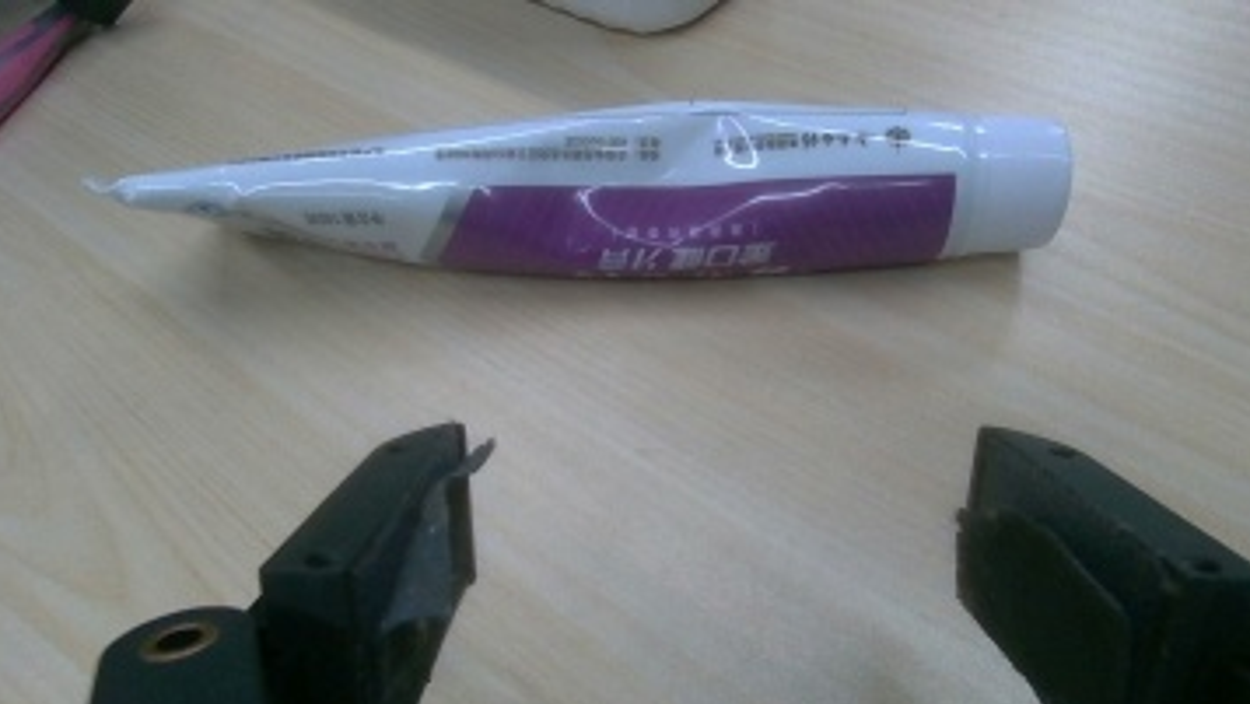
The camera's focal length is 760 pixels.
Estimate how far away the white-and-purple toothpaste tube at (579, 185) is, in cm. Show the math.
Physical size ~ 3.3 cm
Endpoints: (579, 113), (579, 274)
Size in pixels = 274 - 113 = 161 px
Distance = focal length * physical size / size in pixels = 760 * 3.3 / 161 = 15.6 cm
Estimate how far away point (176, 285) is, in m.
0.186
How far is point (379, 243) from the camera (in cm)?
16.3
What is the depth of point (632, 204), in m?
0.157
